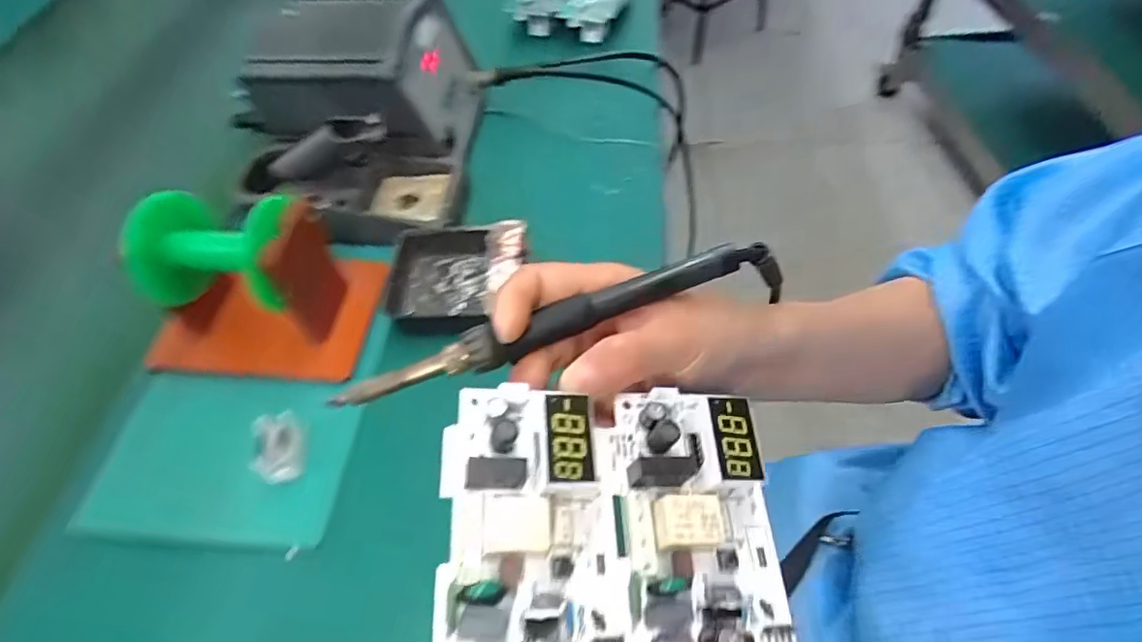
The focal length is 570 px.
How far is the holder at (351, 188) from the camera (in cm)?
43.3
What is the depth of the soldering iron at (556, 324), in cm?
24.4
